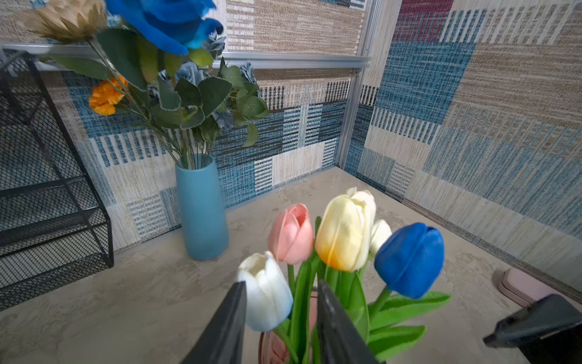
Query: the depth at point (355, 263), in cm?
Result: Approx. 12.7 cm.
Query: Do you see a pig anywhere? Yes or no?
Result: No.
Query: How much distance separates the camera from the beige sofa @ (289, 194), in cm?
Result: I can't tell, because I don't see any beige sofa.
